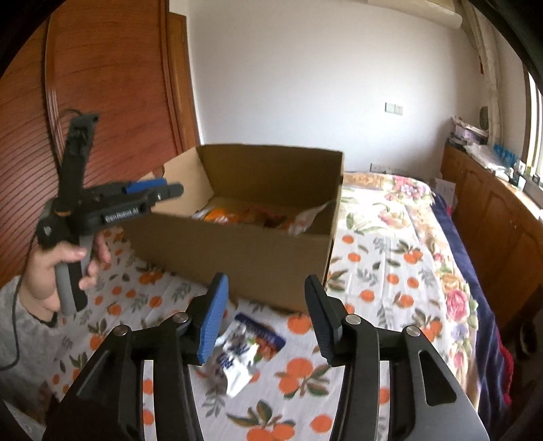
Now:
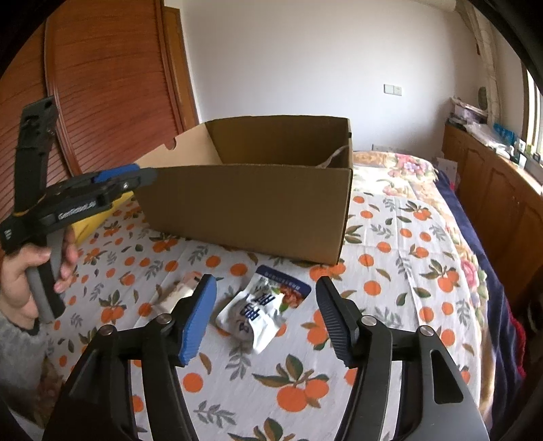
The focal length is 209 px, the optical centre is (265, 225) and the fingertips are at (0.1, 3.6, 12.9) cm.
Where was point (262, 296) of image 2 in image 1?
[238, 345]
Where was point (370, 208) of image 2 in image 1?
[359, 249]
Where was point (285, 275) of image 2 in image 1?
[261, 326]
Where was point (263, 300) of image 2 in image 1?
[239, 350]
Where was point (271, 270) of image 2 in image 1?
[249, 319]
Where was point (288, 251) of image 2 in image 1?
[270, 297]
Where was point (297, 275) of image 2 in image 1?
[274, 324]
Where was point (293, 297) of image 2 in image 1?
[267, 349]
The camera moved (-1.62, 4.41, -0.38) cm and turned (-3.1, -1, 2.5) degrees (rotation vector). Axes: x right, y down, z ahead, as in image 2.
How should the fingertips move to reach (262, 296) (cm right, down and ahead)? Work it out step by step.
In image 1: (238, 345)
Lens distortion: too large to triangulate
Estimated depth ~ 19.7 cm
Right of the camera ~ -0.3 cm
Down from the camera ~ 7.0 cm
Offset = (right, down, depth) - fingertips = (-0.3, 7.0, 19.7) - (0.1, 3.6, 12.9) = (-0.4, 3.4, 6.8) cm
Is that point where the fingertips would close? no
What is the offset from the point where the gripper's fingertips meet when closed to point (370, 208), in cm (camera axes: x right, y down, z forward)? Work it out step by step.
In image 1: (359, 249)
Lens distortion: too large to triangulate
Estimated depth ~ 31.3 cm
Right of the camera ~ 17.2 cm
Down from the camera ~ -2.8 cm
Offset = (right, down, depth) - fingertips = (17.2, -2.8, 31.3) - (0.1, 3.6, 12.9) = (17.1, -6.4, 18.4) cm
Is that point where the fingertips would close? no
